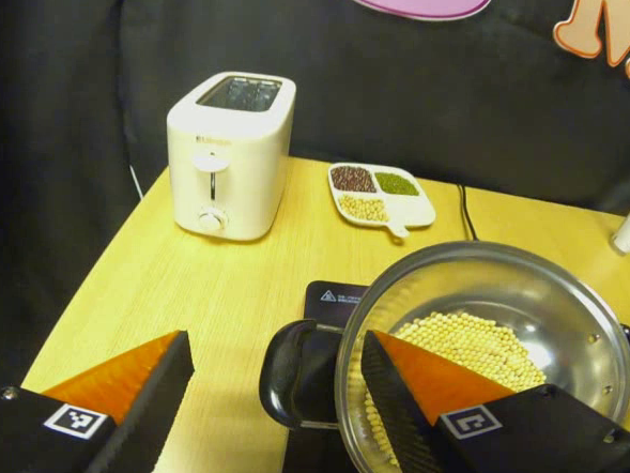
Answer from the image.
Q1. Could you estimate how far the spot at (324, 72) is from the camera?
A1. around 45.2 centimetres

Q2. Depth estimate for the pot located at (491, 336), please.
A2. around 23.6 centimetres

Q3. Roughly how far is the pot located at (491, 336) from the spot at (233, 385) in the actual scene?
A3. around 21.0 centimetres

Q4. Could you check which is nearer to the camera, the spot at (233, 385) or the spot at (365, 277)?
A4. the spot at (233, 385)

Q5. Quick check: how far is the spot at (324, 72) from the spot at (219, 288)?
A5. around 37.3 centimetres

